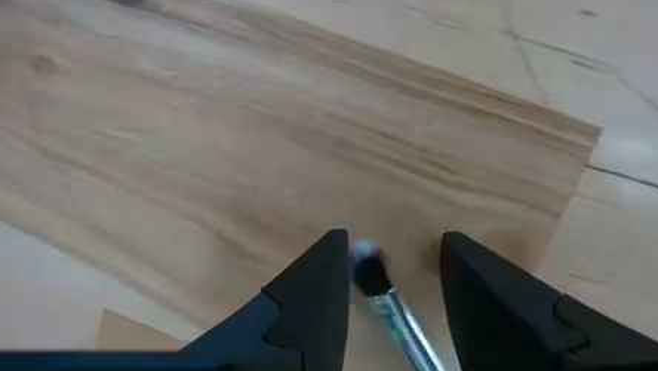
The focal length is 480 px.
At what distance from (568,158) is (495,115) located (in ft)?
0.061

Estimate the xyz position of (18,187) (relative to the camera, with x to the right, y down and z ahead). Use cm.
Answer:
(-8.4, 0.1, 13.4)

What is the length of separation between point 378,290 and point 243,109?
5.4 cm

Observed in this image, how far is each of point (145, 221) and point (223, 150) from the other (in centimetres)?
3.0

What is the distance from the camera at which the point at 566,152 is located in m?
0.102

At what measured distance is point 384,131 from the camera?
109mm

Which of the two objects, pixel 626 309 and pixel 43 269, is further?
pixel 43 269

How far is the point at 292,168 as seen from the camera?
116mm

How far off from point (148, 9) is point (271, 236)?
6.1cm

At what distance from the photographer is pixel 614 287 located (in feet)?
0.354

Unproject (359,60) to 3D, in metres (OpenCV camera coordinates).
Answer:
(0.007, -0.028, 0.105)

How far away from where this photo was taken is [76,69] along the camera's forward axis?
0.120 m

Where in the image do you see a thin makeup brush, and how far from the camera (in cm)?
[411,345], 11.9 cm

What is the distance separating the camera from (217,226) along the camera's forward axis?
0.410 ft

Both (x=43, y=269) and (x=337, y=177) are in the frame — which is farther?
(x=43, y=269)

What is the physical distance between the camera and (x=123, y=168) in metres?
0.126

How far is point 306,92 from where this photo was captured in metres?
0.110
